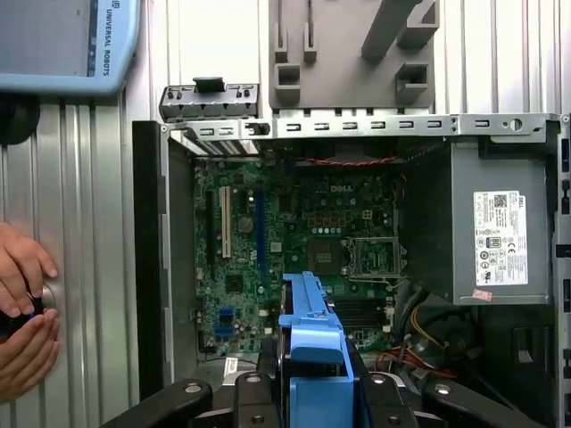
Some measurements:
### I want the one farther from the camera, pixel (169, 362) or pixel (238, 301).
pixel (238, 301)

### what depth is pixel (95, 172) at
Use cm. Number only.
45.3

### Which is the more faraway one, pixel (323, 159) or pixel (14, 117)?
pixel (14, 117)

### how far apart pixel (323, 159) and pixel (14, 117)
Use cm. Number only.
41.3

